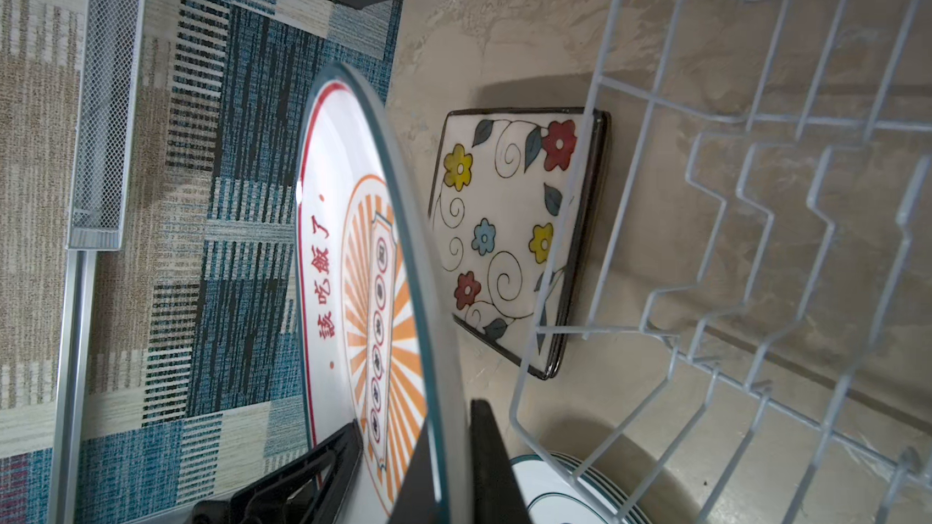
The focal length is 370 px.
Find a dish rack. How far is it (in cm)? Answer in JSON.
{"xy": [733, 127], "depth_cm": 25.6}
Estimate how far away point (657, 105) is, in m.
0.296
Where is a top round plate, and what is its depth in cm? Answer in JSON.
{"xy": [382, 372], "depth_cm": 16.1}
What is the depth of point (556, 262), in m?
0.314
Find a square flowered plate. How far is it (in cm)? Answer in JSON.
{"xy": [506, 161], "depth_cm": 37.7}
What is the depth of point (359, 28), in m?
0.690
